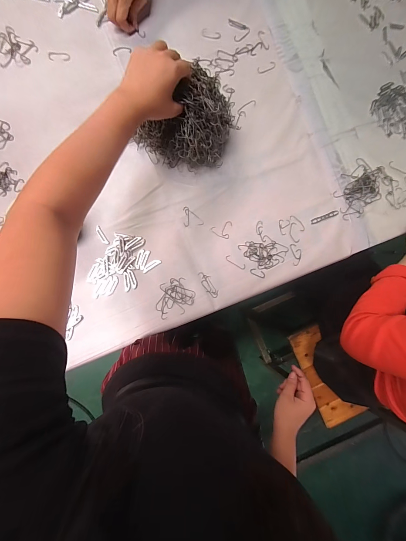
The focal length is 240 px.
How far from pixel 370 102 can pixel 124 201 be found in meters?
0.600

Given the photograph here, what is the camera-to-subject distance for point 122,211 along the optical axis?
1.638 feet

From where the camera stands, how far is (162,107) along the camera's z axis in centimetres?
34.9

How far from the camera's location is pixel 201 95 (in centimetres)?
38.8

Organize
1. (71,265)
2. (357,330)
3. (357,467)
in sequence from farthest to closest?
(357,467)
(357,330)
(71,265)

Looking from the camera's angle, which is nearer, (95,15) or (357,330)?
(357,330)

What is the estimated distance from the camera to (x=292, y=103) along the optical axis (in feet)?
1.788

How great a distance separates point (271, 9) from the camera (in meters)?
0.554

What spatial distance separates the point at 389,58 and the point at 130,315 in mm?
831

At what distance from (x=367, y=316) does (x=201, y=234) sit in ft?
1.125

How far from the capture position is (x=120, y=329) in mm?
480

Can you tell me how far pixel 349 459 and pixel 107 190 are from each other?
1.840 metres

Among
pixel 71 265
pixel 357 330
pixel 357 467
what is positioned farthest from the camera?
pixel 357 467

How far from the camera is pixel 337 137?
1.796ft

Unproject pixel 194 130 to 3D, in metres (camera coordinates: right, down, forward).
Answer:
(-0.013, -0.234, 0.407)

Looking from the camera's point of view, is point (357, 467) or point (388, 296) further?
point (357, 467)

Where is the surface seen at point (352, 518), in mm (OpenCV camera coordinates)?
(852, 1415, 1396)

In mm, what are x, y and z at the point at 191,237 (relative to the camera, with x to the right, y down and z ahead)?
(-23, -68, 507)

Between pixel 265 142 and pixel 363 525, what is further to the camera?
pixel 363 525

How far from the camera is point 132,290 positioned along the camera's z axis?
1.607ft

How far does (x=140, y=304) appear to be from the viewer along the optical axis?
0.489 m

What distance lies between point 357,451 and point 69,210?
1876 mm

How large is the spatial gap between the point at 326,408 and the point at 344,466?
1116 mm
